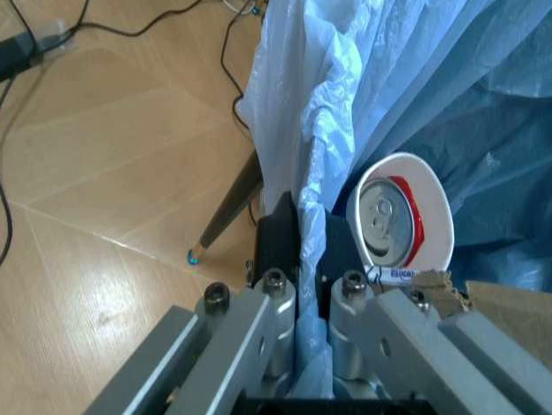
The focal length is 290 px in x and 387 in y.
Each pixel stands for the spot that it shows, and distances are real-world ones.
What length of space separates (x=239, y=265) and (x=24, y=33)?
2.260 ft

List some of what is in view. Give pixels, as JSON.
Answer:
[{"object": "white paper cup", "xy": [435, 212]}]

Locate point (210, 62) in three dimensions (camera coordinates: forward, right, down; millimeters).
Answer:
(923, -211, -351)

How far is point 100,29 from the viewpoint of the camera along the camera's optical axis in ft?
2.612

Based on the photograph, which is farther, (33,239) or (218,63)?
(218,63)

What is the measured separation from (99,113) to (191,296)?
0.430 metres

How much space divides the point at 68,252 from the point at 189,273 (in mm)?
267

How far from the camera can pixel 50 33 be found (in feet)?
2.395

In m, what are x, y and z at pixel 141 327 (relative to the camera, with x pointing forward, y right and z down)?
(0.645, -0.308, 0.206)

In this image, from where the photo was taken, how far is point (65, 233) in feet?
2.071

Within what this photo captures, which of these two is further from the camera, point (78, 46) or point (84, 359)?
point (78, 46)

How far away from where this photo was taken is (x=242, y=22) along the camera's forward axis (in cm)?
103.0

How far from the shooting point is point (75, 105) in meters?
0.714

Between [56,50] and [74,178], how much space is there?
0.911 feet

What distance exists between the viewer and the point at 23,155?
63.8 centimetres

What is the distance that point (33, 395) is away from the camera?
540 millimetres

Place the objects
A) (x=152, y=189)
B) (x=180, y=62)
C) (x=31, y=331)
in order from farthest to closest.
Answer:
(x=180, y=62) → (x=152, y=189) → (x=31, y=331)

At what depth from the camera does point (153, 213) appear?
0.724 meters
